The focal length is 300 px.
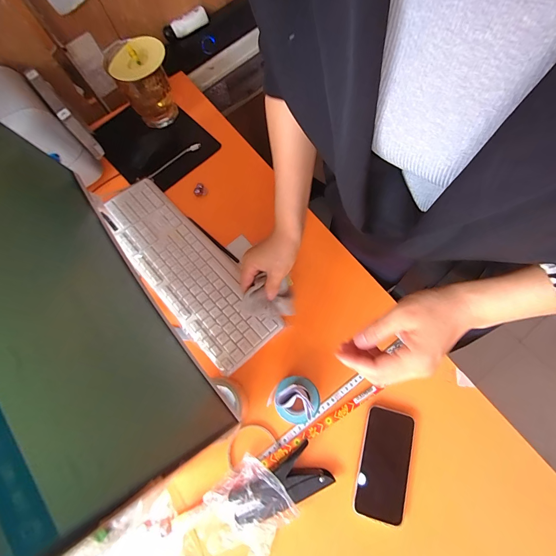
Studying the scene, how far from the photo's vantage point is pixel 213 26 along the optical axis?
748 millimetres

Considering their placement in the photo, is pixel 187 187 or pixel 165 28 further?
pixel 165 28

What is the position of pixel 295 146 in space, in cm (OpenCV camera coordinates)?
(2.4, -17.9, 40.5)

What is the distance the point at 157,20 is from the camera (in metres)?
0.711

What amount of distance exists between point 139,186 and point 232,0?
549 mm

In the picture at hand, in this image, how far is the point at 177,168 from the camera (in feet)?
2.164

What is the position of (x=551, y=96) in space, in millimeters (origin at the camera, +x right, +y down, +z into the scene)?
(135, -90, 147)

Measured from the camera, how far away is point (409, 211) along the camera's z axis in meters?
0.325

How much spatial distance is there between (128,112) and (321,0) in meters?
0.752

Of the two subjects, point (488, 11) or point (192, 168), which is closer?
point (488, 11)

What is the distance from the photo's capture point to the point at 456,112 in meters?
0.195

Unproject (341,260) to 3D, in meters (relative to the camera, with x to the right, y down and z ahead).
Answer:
(0.117, -0.032, 0.552)

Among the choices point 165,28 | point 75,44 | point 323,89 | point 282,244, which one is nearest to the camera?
point 323,89

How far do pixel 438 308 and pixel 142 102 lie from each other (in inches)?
29.34

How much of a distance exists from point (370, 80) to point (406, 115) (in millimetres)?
36

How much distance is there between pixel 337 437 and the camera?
0.470 metres

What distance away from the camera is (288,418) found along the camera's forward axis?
438mm

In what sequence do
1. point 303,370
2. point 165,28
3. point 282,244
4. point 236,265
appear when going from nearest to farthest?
1. point 282,244
2. point 303,370
3. point 236,265
4. point 165,28

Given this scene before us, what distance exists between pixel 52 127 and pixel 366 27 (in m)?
0.580

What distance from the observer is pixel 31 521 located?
13.9 centimetres

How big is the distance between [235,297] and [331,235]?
212 millimetres

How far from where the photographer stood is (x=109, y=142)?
2.426 ft

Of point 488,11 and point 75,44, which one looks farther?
point 75,44
